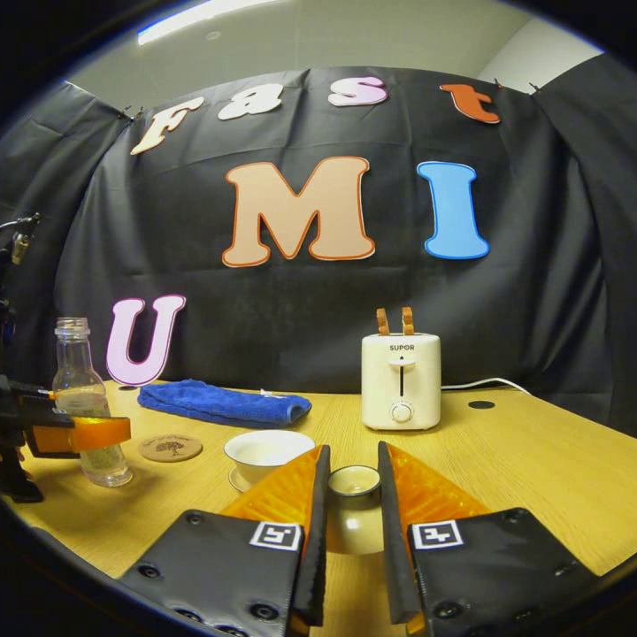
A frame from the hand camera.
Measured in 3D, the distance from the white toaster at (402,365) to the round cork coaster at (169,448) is 382 millimetres.
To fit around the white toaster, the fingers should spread 133 millimetres.
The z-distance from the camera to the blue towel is 484 millimetres.
